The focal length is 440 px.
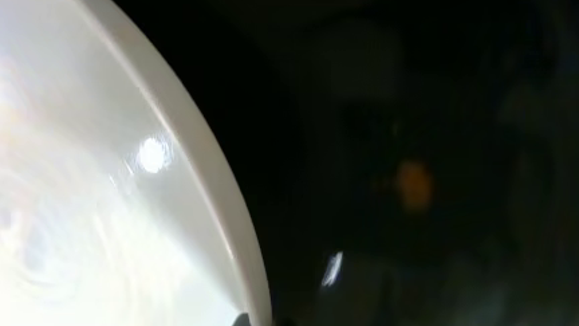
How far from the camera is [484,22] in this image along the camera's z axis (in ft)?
0.31

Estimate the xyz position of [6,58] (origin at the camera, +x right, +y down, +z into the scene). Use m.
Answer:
(-0.072, -0.027, 0.107)

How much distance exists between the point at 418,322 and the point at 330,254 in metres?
0.03

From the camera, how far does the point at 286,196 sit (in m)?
0.12

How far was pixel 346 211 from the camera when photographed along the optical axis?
11.4 centimetres

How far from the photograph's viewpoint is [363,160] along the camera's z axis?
0.357 ft

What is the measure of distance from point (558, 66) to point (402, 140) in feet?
0.11

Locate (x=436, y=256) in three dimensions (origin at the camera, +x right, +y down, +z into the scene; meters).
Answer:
(0.037, 0.024, 0.111)

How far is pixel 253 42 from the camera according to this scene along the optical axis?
0.353 feet

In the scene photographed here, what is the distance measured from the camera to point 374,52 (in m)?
0.10

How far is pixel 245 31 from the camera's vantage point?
0.352ft

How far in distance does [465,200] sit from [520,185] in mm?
12

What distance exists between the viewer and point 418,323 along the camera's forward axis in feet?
0.39

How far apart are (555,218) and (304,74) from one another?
0.07 meters

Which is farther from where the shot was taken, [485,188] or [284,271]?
[284,271]

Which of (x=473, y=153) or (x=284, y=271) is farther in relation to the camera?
(x=284, y=271)

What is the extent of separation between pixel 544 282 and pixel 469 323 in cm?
2.1

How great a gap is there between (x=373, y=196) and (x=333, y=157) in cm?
1.4

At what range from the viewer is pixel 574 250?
0.335 ft

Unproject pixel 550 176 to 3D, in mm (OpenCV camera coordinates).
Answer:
(57, 3, 99)

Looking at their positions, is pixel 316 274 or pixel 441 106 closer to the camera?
pixel 441 106
